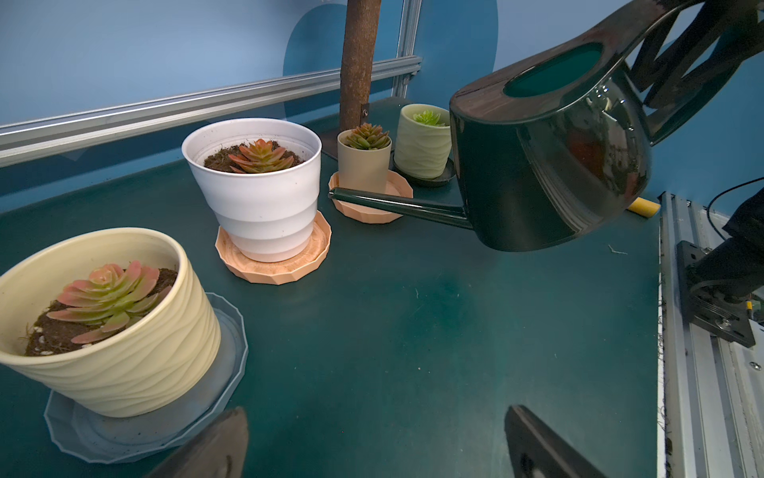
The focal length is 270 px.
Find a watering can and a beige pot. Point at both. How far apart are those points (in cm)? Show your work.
Watering can: at (549, 165), depth ≈ 19.3 cm
Beige pot: at (363, 169), depth ≈ 39.2 cm
Offset across the image ≈ 15.5 cm
Depth offset = 39.2 − 19.3 = 19.9 cm
Total distance = √(offset across the image² + depth offset²) = √(15.5² + 19.9²) = 25.2 cm
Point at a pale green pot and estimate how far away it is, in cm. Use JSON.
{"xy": [421, 145], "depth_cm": 45.5}
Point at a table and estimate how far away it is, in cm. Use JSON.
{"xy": [413, 331], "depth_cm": 28.9}
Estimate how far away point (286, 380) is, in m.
0.24
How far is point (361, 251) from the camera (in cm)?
35.9
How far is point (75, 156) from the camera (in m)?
0.36
